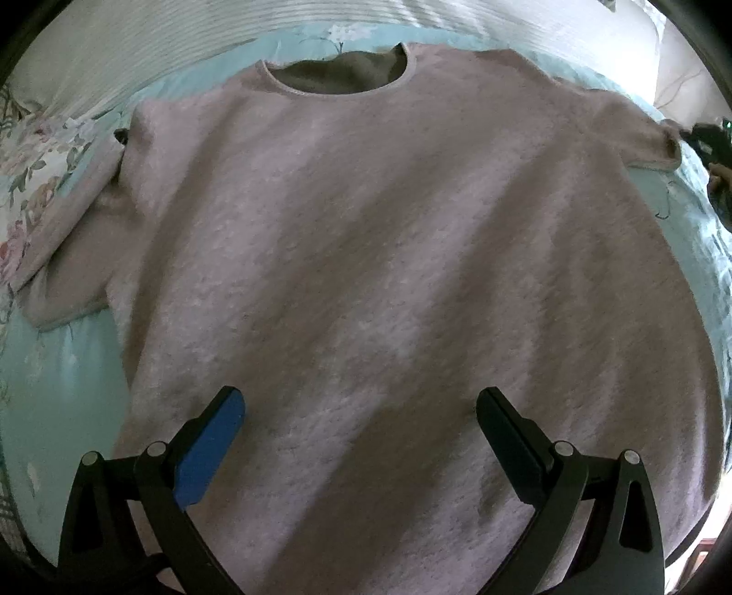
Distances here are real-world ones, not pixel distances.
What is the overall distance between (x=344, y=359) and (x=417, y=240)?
7.0cm

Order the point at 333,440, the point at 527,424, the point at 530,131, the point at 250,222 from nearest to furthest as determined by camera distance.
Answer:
the point at 527,424
the point at 333,440
the point at 250,222
the point at 530,131

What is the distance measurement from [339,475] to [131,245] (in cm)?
20.6

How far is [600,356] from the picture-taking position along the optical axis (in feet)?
0.368

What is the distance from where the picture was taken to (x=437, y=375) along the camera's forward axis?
0.117 m

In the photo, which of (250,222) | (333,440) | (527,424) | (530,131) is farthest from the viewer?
(530,131)

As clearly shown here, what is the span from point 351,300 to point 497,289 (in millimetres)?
75

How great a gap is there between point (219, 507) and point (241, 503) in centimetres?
1.4

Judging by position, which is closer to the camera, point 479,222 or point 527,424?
point 527,424

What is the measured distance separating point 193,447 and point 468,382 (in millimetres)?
109

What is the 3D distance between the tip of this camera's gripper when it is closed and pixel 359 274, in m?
0.050

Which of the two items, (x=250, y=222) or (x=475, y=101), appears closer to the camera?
(x=250, y=222)

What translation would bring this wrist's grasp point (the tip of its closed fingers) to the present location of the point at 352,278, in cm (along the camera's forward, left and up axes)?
(0.2, 0.3, 4.8)

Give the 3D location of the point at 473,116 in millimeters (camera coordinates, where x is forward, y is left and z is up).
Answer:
(193, -99, 168)

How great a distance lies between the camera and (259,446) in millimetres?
109

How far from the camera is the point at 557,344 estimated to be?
12.2cm

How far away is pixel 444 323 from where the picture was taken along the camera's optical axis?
125 millimetres

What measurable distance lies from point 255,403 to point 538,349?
0.460ft

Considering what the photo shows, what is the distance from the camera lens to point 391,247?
137mm

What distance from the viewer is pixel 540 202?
0.155 m

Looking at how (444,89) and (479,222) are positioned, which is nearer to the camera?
(479,222)

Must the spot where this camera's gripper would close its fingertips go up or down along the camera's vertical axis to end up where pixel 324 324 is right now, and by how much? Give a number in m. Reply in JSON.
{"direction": "up", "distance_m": 0.027}

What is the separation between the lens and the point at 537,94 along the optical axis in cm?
20.2

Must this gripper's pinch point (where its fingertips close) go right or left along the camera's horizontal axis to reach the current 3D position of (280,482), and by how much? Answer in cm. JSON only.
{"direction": "left", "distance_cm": 3.5}

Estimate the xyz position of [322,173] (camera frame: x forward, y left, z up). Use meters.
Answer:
(0.170, 0.025, 0.088)

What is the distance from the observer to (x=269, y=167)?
169 millimetres

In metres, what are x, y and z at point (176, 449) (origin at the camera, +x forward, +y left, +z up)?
(0.063, 0.054, -0.042)
